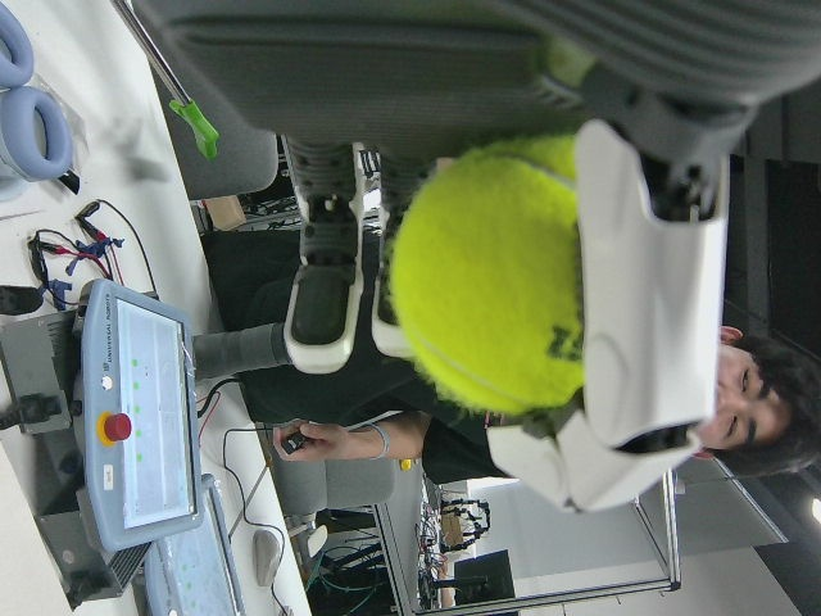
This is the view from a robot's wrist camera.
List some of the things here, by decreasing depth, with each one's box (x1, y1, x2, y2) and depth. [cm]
- computer mouse: [253, 529, 282, 586], 120.6 cm
- light blue tape roll: [0, 3, 33, 89], 58.7 cm
- light blue tape roll: [0, 86, 73, 181], 58.1 cm

